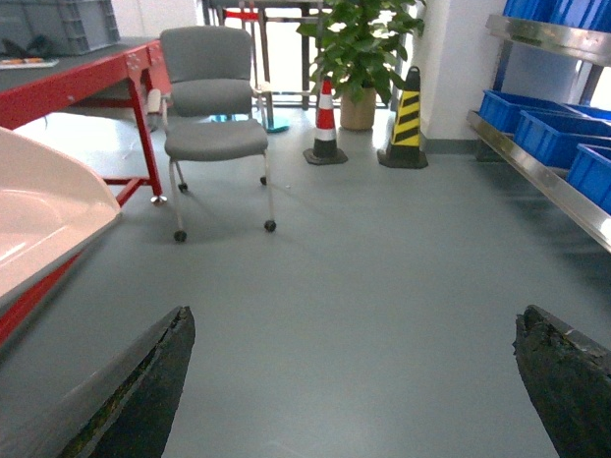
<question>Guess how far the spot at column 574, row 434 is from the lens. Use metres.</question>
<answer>0.076 metres.</answer>
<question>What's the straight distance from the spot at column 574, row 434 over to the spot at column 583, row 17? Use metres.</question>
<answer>2.107 metres.</answer>
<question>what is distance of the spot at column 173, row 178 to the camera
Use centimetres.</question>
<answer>189.2 centimetres.</answer>
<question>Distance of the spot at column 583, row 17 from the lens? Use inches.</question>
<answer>63.6 inches.</answer>
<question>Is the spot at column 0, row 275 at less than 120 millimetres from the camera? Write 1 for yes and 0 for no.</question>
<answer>0</answer>
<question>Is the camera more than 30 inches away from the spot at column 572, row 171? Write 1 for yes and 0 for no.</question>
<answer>1</answer>
